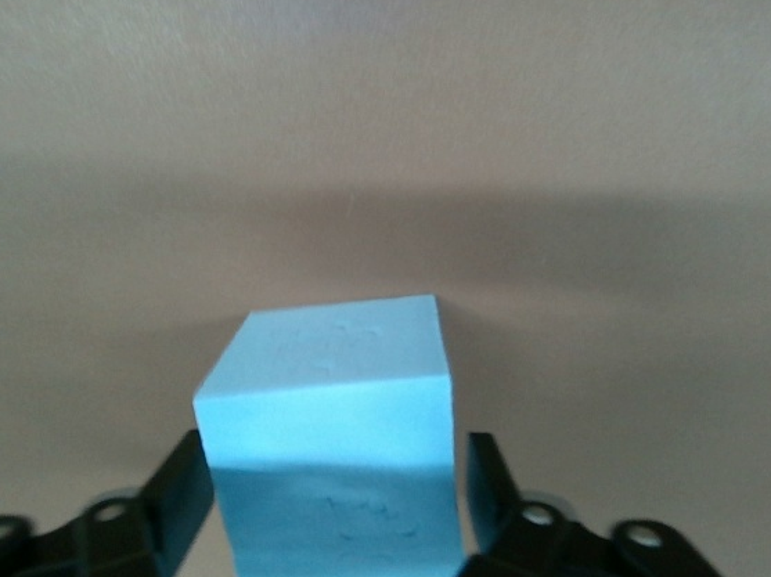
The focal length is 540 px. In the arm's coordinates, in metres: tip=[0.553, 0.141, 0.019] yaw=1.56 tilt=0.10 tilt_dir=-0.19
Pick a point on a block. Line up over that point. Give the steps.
Block: at (325, 401)
Where the gripper would land: (344, 453)
Gap right in the picture ≈ -0.001 m
Gap up in the picture ≈ 0.034 m
Picture right, in the arm's axes = (cos(yaw), sin(yaw)) = (cos(1.56), sin(1.56)) = (0.011, 1.000)
Picture up, in the arm's axes = (-sin(yaw), cos(yaw)) = (-1.000, 0.011)
Move = gap right * picture right + gap up * picture up = -0.001 * (0.011, 1.000) + 0.034 * (-1.000, 0.011) = (-0.034, -0.001) m
Goal = tip + move = (0.553, 0.141) + (-0.034, -0.001) = (0.519, 0.140) m
Length of the move = sqrt((-0.034)^2 + (-0.001)^2) = 0.034 m
Already lined up (within 0.02 m)? 0.034 >= 0.02, so no
